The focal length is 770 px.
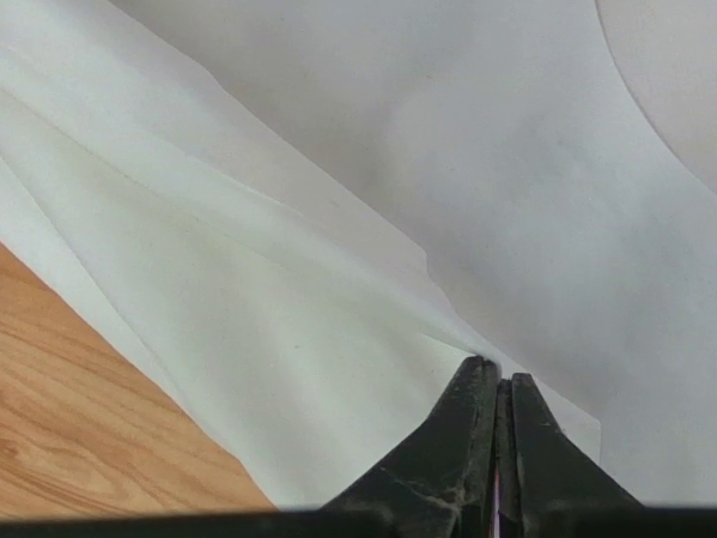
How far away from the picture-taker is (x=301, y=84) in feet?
0.569

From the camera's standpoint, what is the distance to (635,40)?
15.3 centimetres

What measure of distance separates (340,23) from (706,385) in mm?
110

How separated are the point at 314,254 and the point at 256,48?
5.0 cm

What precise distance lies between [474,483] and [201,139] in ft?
0.277

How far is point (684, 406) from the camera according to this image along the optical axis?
157mm

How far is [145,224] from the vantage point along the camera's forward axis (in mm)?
178

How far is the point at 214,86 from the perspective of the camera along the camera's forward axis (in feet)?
0.491

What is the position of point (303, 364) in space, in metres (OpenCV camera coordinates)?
(-0.012, 0.022, 0.178)

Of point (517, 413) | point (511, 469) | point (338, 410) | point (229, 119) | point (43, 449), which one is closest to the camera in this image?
point (511, 469)

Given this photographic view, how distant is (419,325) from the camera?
16.5 cm

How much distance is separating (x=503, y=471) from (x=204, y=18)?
0.126 meters

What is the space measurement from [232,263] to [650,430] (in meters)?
0.098

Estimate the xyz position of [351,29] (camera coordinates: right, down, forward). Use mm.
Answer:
(-1, -51, 169)

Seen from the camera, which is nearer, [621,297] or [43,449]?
[621,297]

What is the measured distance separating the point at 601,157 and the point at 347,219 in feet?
0.178

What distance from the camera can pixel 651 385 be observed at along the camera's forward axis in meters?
0.158

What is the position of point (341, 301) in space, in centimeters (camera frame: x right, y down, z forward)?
(-0.3, 0.7, 17.0)

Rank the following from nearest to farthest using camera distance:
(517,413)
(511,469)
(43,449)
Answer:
(511,469) → (517,413) → (43,449)

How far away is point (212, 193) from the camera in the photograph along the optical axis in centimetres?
15.2

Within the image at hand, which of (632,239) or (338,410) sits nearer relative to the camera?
(632,239)

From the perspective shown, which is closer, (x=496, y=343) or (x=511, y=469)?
(x=511, y=469)

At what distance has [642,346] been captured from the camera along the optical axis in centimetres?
15.8
